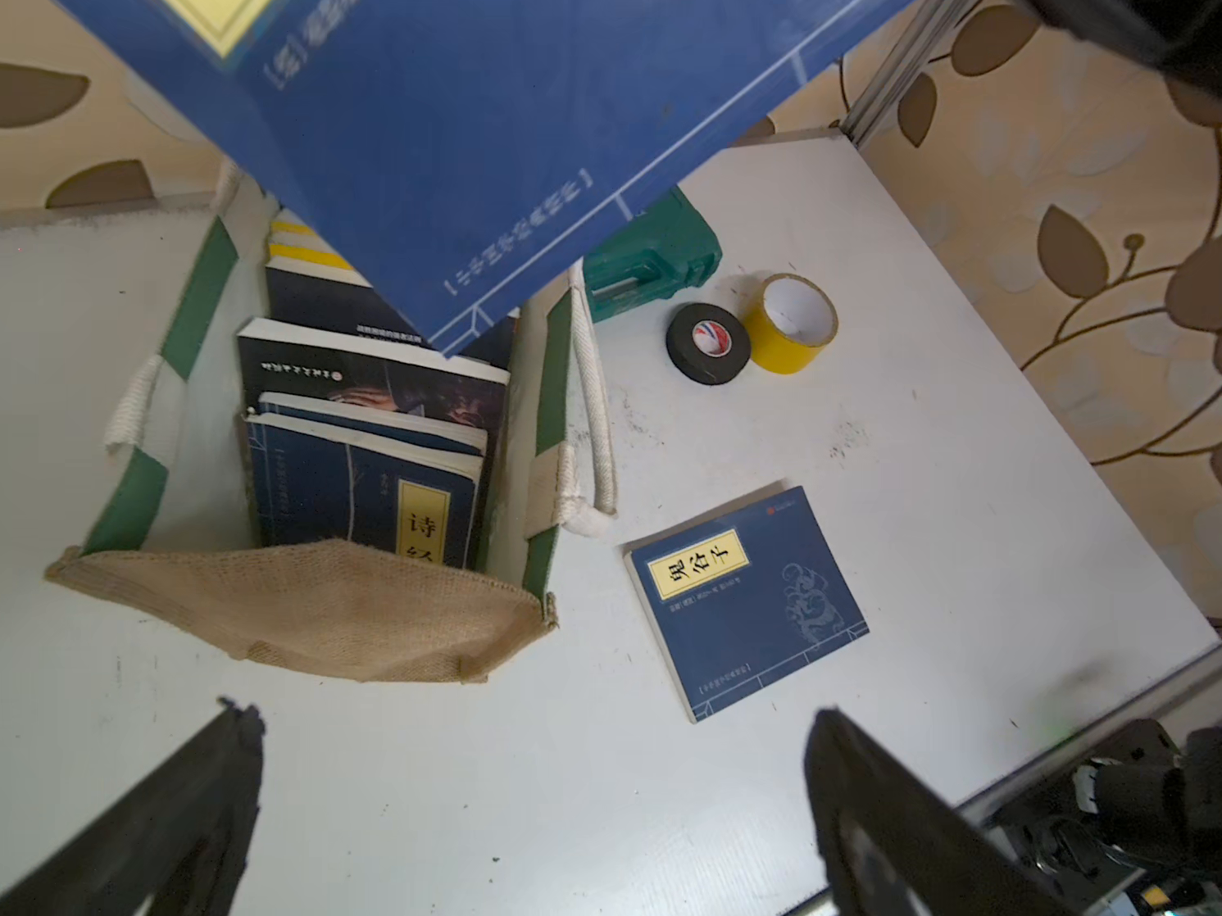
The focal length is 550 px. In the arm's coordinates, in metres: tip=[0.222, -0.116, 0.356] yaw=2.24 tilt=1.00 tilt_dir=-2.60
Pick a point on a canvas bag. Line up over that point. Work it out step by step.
Canvas bag: pixel (332, 609)
Spot straight below the gripper: (440, 759)
Error right in the image ≈ -0.062 m
Error up in the image ≈ 0.054 m
Image right, in the arm's axes = (cos(yaw), sin(yaw)) = (cos(2.24), sin(2.24)) = (-0.620, 0.784)
Image up, in the arm's axes = (-sin(yaw), cos(yaw)) = (-0.784, -0.620)
Move = error right × image right + error up × image up = -0.062 × (-0.620, 0.784) + 0.054 × (-0.784, -0.620) = (-0.004, -0.082) m
Goal = tip + move = (0.222, -0.116) + (-0.004, -0.082) = (0.218, -0.198) m
Distance to move = √((-0.004)² + (-0.082)²) = 0.082 m
Lined up before the move (within 0.02 m)? 0.082 ≥ 0.02, so no
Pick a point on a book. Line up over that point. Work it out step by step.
Book: pixel (747, 599)
Spot straight below the gripper: (440, 759)
Error right in the image ≈ 0.248 m
Error up in the image ≈ 0.111 m
Image right, in the arm's axes = (cos(yaw), sin(yaw)) = (cos(2.24), sin(2.24)) = (-0.620, 0.784)
Image up, in the arm's axes = (-sin(yaw), cos(yaw)) = (-0.784, -0.620)
Move = error right × image right + error up × image up = 0.248 × (-0.620, 0.784) + 0.111 × (-0.784, -0.620) = (-0.241, 0.126) m
Goal = tip + move = (0.222, -0.116) + (-0.241, 0.126) = (-0.019, 0.010) m
Distance to move = √((-0.241)² + 0.126²) = 0.272 m
Lined up before the move (within 0.02 m)? 0.272 ≥ 0.02, so no
